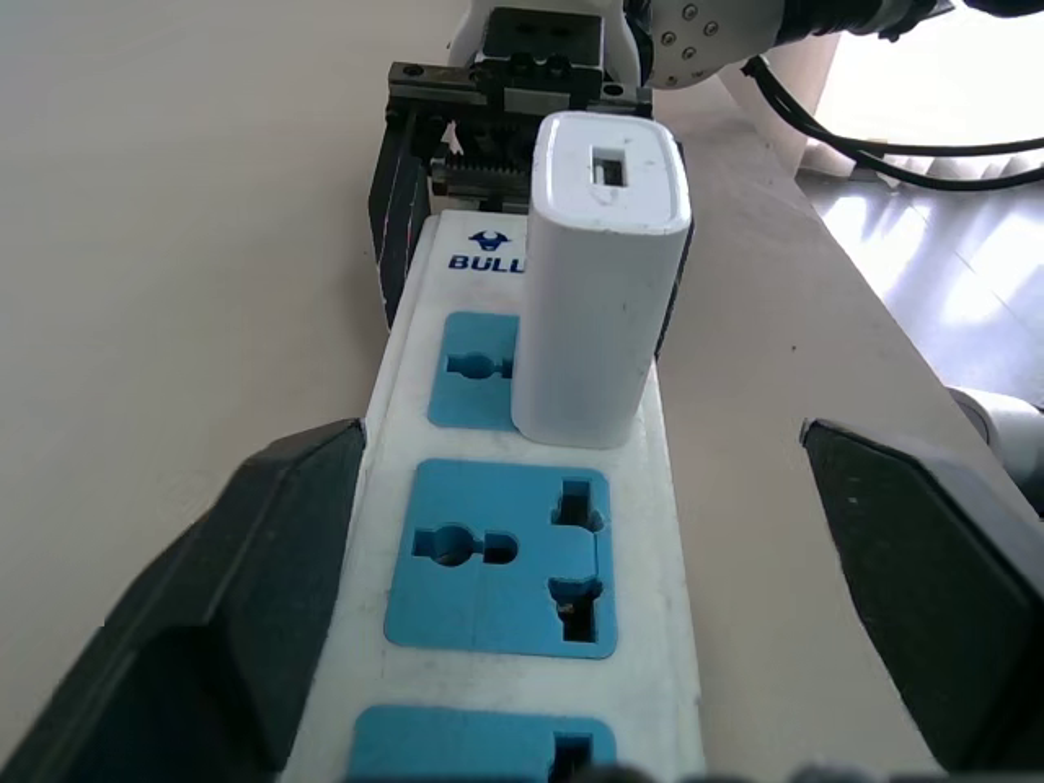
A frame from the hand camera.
Prompt: How long is the white charger physically? Answer in inches.
Response: Probably 2.4 inches.

Prompt: What's the camera's distance to the white charger? Answer in inches.
Response: About 3.7 inches from the camera.

Prompt: Quick check: width of the white charger? Answer in inches.
Response: Roughly 0.9 inches.

Prompt: What distance is the power strip located at (516,594) from the camera at? Answer in inches.
Response: That's 3.9 inches.

